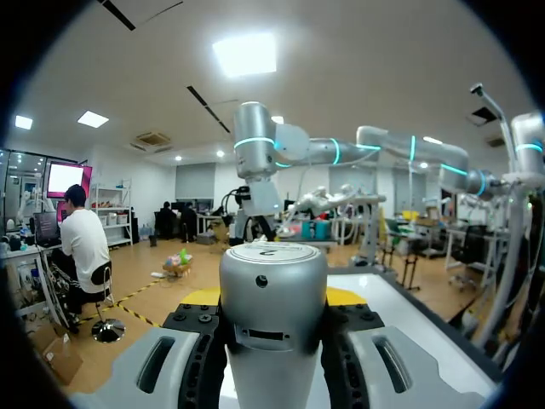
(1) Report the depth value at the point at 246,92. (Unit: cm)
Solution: Close to 211.9 centimeters.
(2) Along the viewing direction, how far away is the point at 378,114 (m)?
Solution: Roughly 2.389 meters from the viewpoint.
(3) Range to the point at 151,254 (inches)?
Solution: The point at 151,254 sits about 121.0 inches away.
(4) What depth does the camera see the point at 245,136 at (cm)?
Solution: It's about 38.9 centimeters away.
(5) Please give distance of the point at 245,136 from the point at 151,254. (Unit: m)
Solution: They're about 3.887 meters apart.
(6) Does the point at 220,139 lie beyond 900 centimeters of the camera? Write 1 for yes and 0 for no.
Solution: 0
